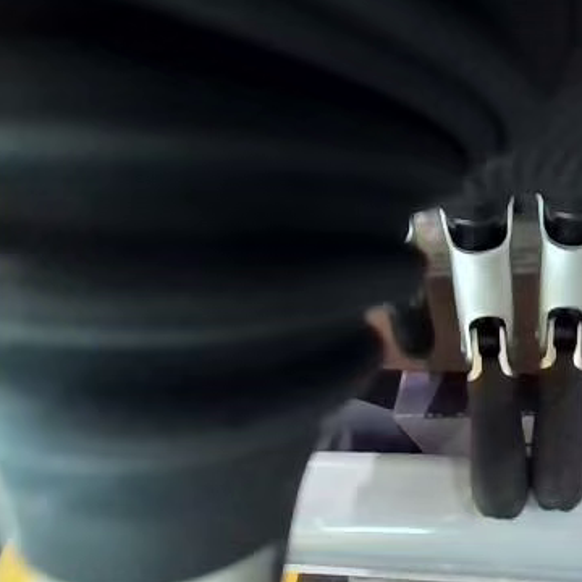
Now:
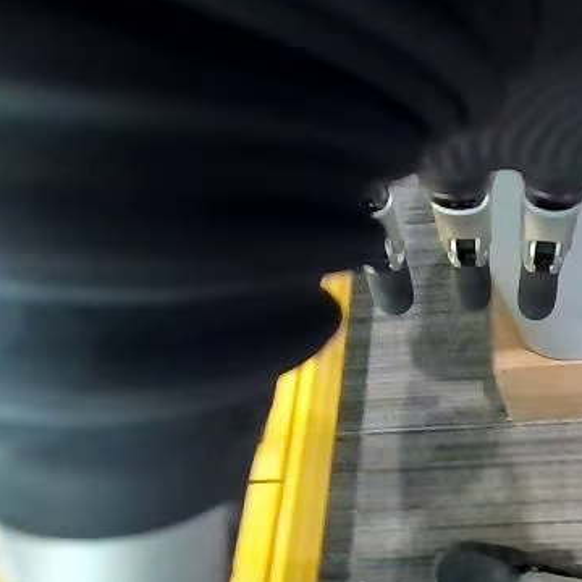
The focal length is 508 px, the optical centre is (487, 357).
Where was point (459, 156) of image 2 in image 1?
on the gripper
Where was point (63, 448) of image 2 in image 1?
on the gripper
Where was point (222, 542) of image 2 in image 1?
on the gripper
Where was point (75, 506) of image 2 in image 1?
on the gripper
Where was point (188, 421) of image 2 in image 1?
on the gripper
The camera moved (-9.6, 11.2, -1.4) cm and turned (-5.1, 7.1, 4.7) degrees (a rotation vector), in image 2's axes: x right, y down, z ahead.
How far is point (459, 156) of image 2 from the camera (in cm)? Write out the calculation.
In image 1: it moves with the camera, so can't triangulate
Depth by eye ≈ 9.2 cm
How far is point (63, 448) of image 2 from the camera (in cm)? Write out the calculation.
In image 1: it moves with the camera, so can't triangulate
Depth by eye ≈ 5.8 cm
